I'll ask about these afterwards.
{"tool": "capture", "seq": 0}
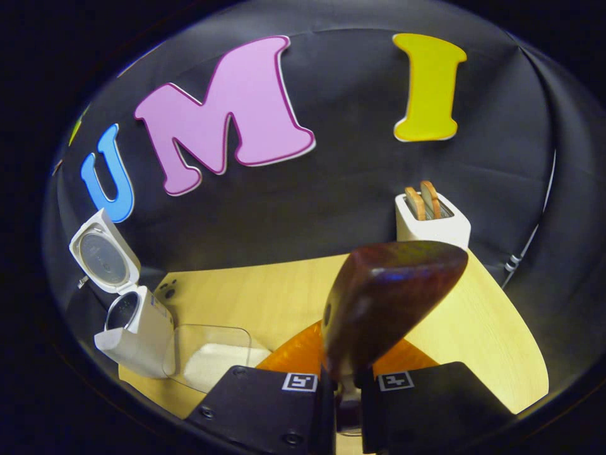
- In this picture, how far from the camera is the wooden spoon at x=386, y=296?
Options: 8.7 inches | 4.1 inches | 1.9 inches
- 1.9 inches
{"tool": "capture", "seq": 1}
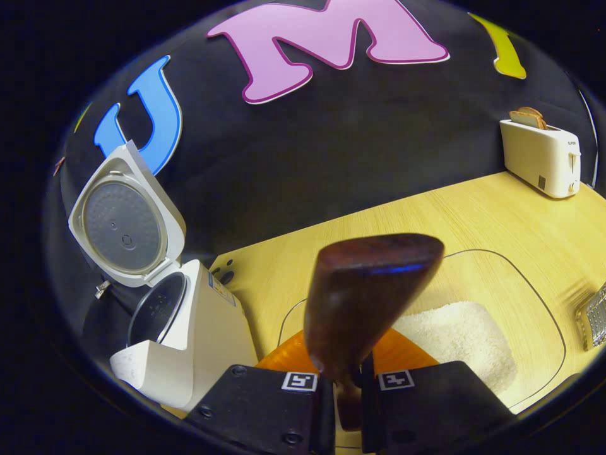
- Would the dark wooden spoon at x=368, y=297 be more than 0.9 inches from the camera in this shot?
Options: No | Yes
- Yes
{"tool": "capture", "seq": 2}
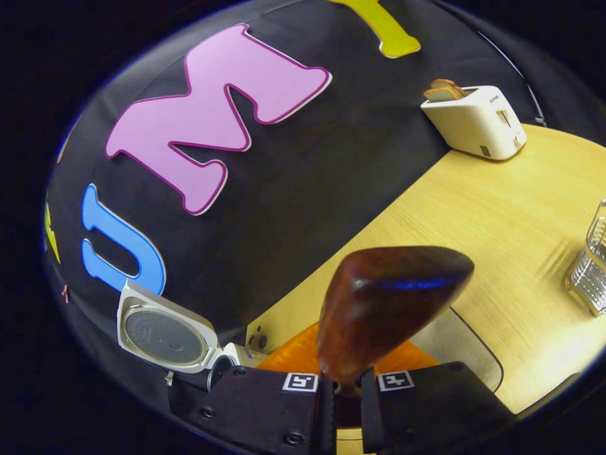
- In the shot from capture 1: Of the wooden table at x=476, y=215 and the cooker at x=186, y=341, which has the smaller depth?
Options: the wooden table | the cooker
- the cooker
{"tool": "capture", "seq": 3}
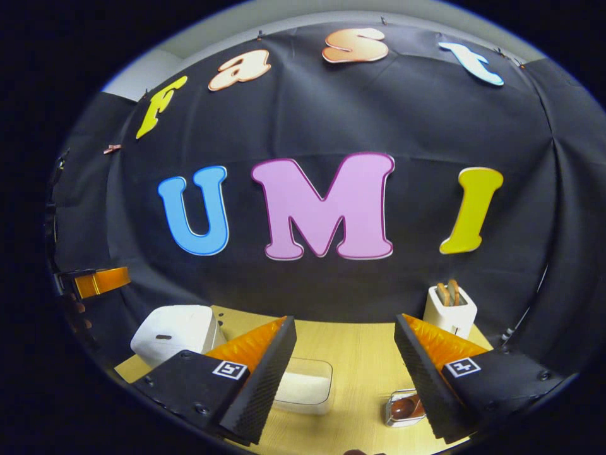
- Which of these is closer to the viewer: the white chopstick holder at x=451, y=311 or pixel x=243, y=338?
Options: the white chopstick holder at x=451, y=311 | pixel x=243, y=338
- pixel x=243, y=338
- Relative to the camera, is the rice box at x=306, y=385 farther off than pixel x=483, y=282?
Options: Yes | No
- No
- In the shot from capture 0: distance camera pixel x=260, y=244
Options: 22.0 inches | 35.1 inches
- 22.0 inches
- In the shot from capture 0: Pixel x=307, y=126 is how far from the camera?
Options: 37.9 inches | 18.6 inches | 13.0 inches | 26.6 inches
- 13.0 inches
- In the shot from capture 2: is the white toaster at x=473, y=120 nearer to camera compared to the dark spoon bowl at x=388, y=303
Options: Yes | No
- No
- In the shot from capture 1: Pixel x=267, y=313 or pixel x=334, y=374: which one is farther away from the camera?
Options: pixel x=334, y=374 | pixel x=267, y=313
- pixel x=267, y=313
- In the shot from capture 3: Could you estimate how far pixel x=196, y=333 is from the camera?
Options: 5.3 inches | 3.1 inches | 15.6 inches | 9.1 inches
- 15.6 inches
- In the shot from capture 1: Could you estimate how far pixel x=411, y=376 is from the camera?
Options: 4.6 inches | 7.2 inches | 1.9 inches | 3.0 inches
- 1.9 inches
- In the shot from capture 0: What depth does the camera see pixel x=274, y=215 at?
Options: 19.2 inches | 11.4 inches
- 19.2 inches
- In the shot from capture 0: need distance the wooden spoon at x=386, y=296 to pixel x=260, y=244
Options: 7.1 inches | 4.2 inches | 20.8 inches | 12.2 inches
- 20.8 inches
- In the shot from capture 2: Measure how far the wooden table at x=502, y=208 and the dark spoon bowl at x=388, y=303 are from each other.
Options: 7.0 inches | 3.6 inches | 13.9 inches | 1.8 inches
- 13.9 inches
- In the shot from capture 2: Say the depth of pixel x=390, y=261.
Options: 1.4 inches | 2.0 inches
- 2.0 inches
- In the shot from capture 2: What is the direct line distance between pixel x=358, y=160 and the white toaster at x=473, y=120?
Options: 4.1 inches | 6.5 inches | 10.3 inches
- 10.3 inches
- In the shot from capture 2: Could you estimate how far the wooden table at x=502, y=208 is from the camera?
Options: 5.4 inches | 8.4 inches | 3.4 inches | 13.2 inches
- 8.4 inches
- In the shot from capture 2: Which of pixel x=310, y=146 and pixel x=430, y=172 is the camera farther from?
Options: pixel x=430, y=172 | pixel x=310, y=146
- pixel x=430, y=172
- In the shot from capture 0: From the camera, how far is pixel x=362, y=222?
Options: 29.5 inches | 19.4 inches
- 19.4 inches
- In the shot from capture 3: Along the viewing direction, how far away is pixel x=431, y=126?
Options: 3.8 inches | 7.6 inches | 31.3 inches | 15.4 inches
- 15.4 inches
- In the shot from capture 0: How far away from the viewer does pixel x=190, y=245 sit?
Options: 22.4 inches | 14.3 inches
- 22.4 inches
